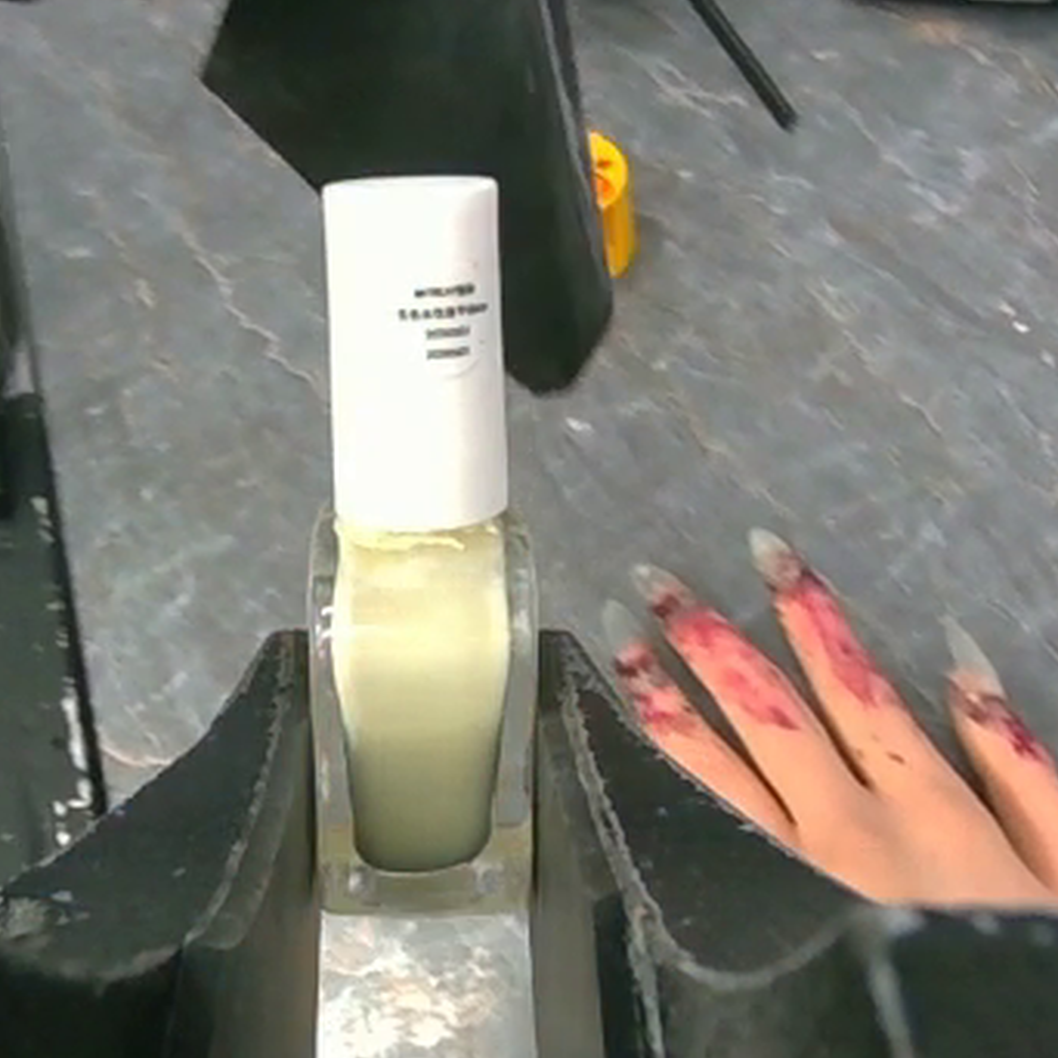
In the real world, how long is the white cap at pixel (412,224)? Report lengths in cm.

Estimated 3.1 centimetres.

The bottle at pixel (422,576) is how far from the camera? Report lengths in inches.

Maybe 4.6 inches.

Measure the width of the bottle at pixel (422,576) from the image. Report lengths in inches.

Around 0.8 inches across.

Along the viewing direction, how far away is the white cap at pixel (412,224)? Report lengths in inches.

The camera is 4.5 inches from the white cap at pixel (412,224).

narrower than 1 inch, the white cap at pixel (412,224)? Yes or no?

Yes.

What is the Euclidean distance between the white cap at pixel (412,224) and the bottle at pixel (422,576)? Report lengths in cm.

Somewhere around 3.0 centimetres.

